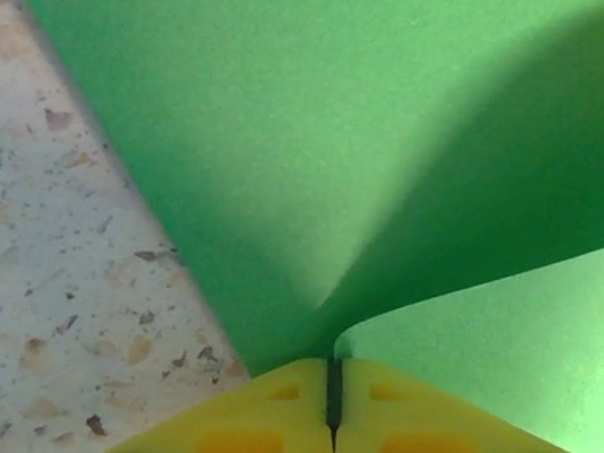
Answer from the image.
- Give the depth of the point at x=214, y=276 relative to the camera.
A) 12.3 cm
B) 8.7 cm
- B)
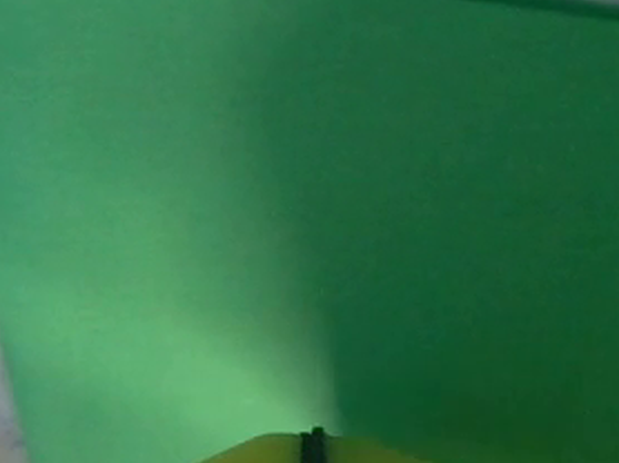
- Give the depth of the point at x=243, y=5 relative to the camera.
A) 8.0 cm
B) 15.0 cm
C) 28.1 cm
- A)
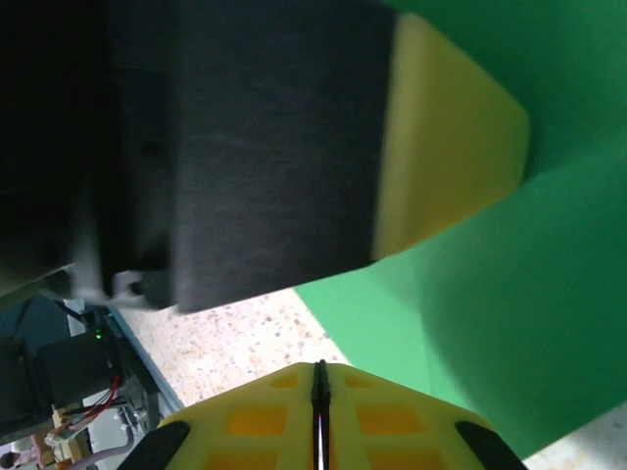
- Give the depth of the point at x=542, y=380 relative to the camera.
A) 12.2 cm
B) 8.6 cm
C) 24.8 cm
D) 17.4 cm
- B)
